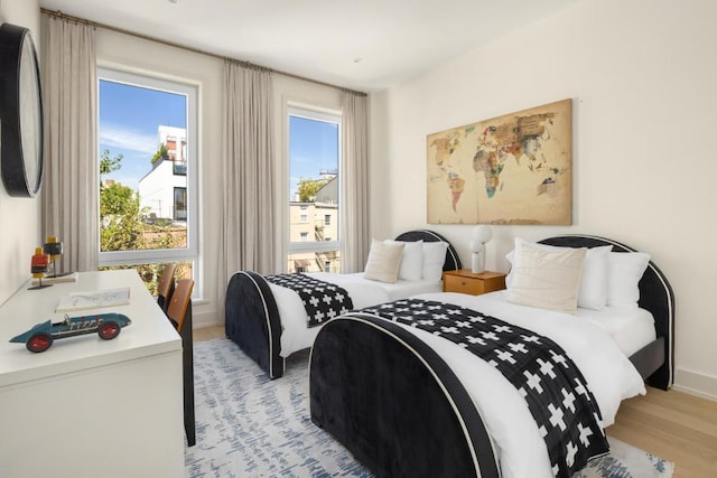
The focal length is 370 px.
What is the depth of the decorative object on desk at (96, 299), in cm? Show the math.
Edge pixels: (57, 305), (130, 296)
Physical size ≈ 30.7 cm
Size in pixels = √((130 − 57)² + (305 − 296)²) = 74 px
Distance from the camera = focal length × physical size ÷ size in pixels = 370 × 30.7 ÷ 74 = 153.5 cm
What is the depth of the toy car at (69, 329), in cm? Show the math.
Edge pixels: (9, 342), (131, 320)
Physical size ≈ 34.0 cm
Size in pixels = √((131 − 9)² + (342 − 320)²) = 124 px
Distance from the camera = focal length × physical size ÷ size in pixels = 370 × 34.0 ÷ 124 = 101.5 cm
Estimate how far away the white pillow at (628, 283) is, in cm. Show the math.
Edge pixels: (628, 252), (628, 308)
Physical size ≈ 37.7 cm
Size in pixels = 308 − 252 = 56 px
Distance from the camera = focal length × physical size ÷ size in pixels = 370 × 37.7 ÷ 56 = 249.1 cm
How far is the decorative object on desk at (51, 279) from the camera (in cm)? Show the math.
Edge pixels: (31, 281), (78, 277)
Physical size ≈ 27.2 cm
Size in pixels = √((78 − 31)² + (281 − 277)²) = 47 px
Distance from the camera = focal length × physical size ÷ size in pixels = 370 × 27.2 ÷ 47 = 214.1 cm
